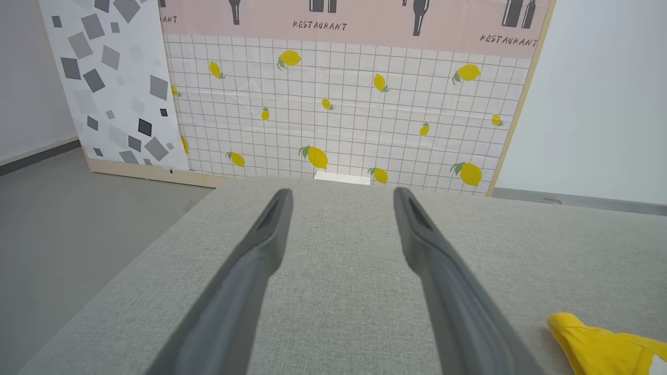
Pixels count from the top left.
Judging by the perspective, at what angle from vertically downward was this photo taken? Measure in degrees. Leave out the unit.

61

